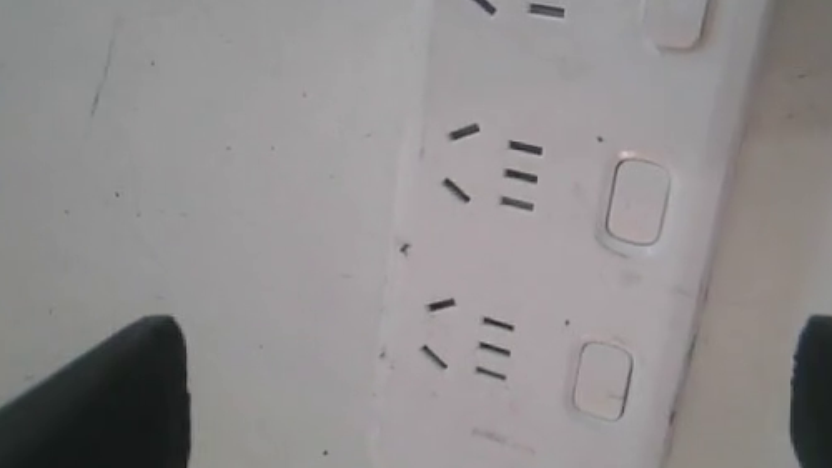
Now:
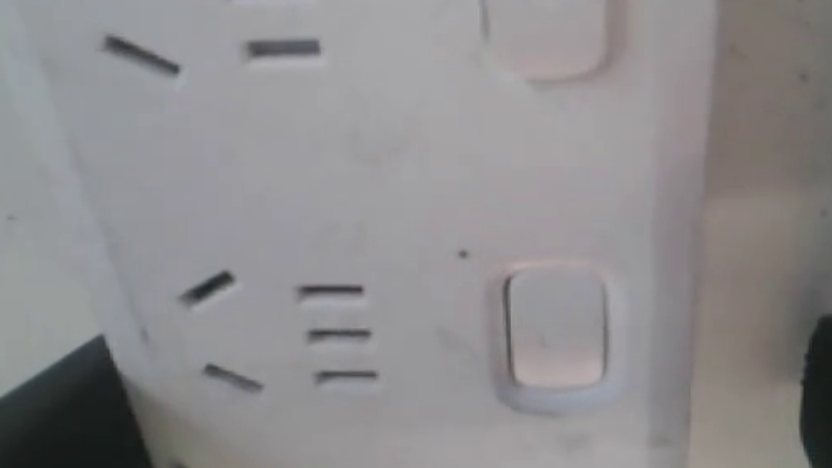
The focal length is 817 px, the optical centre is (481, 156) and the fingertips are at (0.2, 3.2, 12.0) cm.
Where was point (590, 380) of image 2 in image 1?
[649, 240]
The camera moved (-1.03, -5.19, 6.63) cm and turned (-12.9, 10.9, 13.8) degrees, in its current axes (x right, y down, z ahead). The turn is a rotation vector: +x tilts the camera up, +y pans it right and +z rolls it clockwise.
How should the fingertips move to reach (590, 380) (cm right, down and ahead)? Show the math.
In image 1: (649, 240)
Lens distortion: small
With the camera's turn undone = (649, 240) rotated by (12.9, -10.9, -13.8) degrees = (485, 33)
Shift in y = 33 - 380 = -347 px
Pixels from centre = 33 - 156 = -123 px
Depth = (focal length * move down - pixels from centre * move ahead) / shift = (817 * (-5.19) - (-123) * 6.63) / (-347) = (-4240.23 - (-815.49)) / (-347) = -3424.74 / (-347) = 9.9 cm
Right of the camera = (x - centre x) * depth / focal length = (590 - 481) * 9.9 / 817 = 1.3 cm
Down from the camera = (y - centre y) * depth / focal length = (380 - 156) * 9.9 / 817 = 2.7 cm
Offset = (right, down, depth) - fingertips = (1.3, 2.7, 9.9) - (0.2, 3.2, 12.0) = (1.1, -0.5, -2.1) cm
Is that point where the fingertips would close? maybe
